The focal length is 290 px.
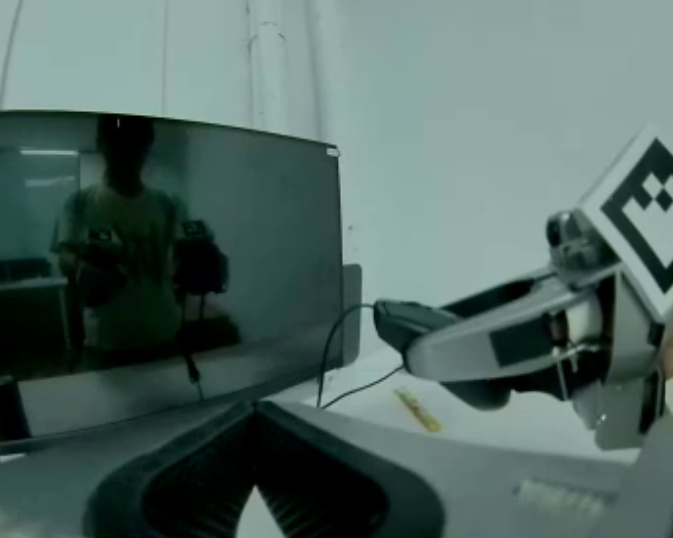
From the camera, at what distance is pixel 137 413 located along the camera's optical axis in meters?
0.264

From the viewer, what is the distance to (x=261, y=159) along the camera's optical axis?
14.02 inches

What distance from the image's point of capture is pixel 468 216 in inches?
29.80

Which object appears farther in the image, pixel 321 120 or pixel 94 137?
pixel 321 120

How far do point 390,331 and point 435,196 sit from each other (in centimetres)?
69.3

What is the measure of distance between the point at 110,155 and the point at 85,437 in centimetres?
31.2

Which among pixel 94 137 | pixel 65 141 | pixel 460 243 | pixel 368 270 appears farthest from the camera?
pixel 368 270

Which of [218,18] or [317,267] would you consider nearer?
[317,267]

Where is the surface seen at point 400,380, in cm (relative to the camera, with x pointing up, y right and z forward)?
(-24.5, 14.7, 66.2)

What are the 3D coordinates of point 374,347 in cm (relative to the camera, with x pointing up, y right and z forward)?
(-21.8, 11.1, 84.8)

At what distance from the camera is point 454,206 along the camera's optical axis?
77.6 centimetres

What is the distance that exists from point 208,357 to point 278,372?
0.377 feet

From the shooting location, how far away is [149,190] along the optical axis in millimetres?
258

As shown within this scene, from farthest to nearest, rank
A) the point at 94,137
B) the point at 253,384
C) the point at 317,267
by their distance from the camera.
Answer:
the point at 317,267 > the point at 253,384 > the point at 94,137

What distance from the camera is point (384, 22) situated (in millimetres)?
799

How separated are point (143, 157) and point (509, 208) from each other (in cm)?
75.4

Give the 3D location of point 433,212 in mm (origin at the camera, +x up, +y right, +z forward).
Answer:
(149, 265, 816)

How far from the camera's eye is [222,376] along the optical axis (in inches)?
13.36

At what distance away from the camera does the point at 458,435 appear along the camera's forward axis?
1.542 ft

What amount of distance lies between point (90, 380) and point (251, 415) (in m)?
0.261

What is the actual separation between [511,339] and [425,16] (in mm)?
966

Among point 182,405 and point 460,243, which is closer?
point 182,405

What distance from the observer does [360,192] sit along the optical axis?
0.872 meters
